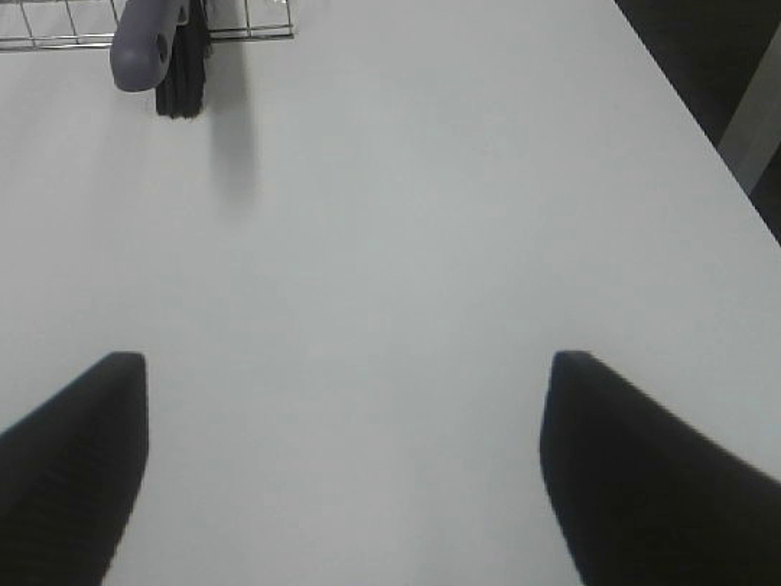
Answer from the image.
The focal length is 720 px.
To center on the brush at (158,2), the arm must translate left.
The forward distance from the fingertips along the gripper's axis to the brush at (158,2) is 356 mm.
